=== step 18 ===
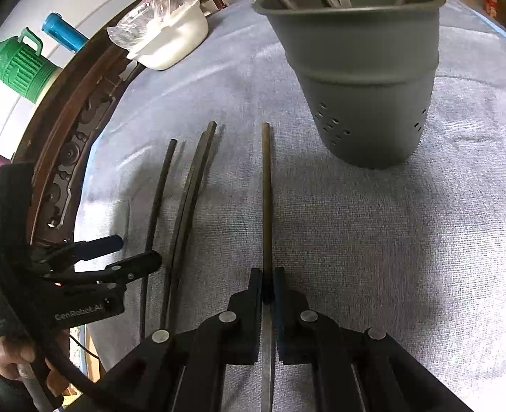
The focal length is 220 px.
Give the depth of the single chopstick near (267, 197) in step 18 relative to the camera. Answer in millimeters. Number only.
142
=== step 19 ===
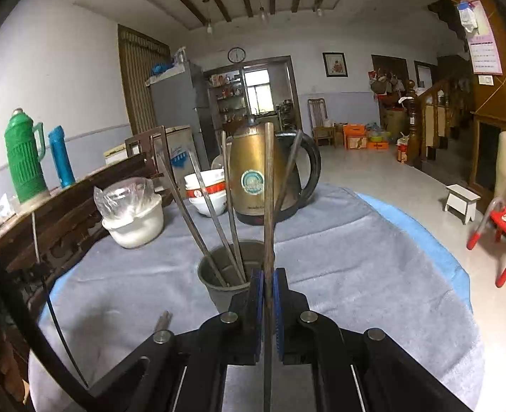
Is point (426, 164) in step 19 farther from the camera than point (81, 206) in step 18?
Yes
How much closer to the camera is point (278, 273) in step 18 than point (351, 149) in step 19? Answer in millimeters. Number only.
3609
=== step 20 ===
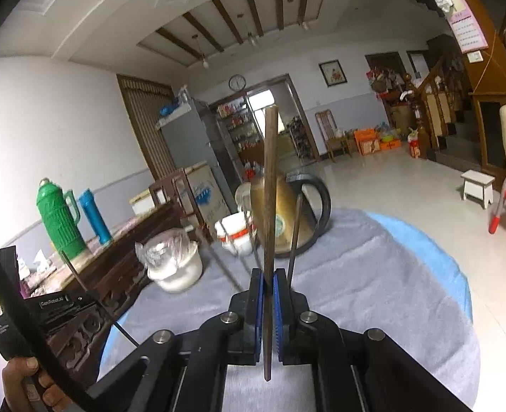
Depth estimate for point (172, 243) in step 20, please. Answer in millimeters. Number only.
569
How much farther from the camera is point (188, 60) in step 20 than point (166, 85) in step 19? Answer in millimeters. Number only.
697
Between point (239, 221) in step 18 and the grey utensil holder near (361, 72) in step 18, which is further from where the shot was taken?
point (239, 221) in step 18
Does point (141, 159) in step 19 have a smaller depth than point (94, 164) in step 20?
Yes
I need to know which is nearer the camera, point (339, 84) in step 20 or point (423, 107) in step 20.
point (423, 107) in step 20
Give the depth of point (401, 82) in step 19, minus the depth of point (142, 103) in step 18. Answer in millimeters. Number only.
3273
